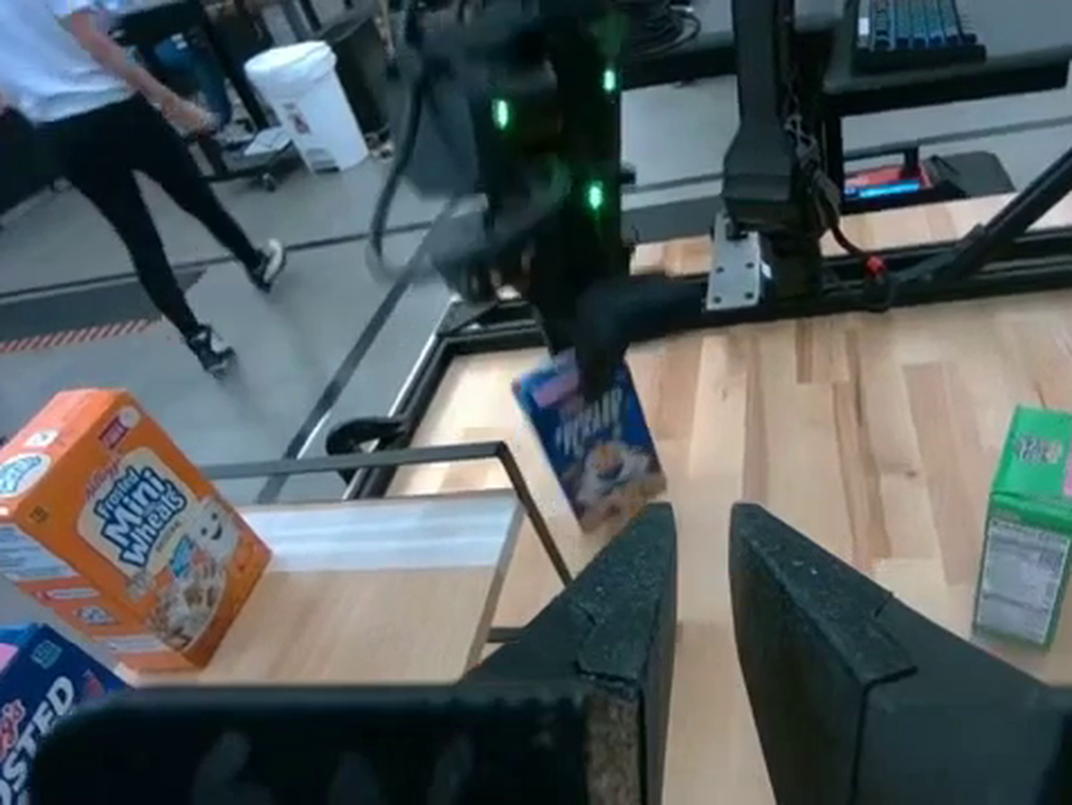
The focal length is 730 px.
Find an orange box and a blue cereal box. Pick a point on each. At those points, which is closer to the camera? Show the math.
Orange box: pixel (93, 513), depth ≈ 30.5 cm
Blue cereal box: pixel (596, 441), depth ≈ 49.0 cm
Compare the depths: 30.5 < 49.0
Closer: orange box
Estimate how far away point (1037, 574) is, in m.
0.370
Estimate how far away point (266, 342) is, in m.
2.660
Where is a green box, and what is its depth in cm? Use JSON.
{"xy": [1050, 446], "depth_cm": 36.3}
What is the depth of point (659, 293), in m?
0.378
